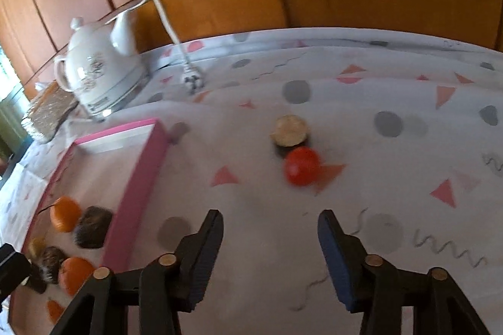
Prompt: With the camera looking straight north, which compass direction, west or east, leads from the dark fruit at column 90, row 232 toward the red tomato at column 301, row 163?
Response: east

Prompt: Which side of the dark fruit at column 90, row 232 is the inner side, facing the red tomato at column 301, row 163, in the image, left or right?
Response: right

